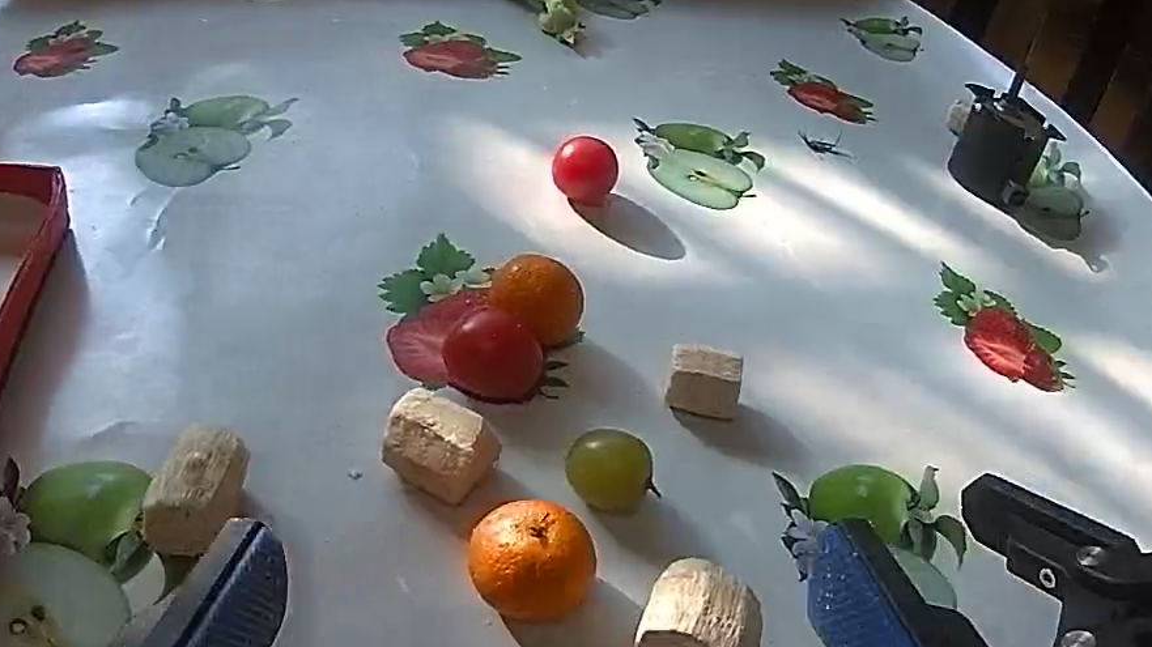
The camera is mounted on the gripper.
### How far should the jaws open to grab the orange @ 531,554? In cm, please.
3.6 cm

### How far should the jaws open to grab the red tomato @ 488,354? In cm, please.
3.5 cm

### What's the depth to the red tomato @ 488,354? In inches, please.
10.8 in

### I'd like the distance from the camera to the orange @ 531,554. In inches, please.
8.2 in

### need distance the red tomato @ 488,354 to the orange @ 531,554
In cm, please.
8.3 cm

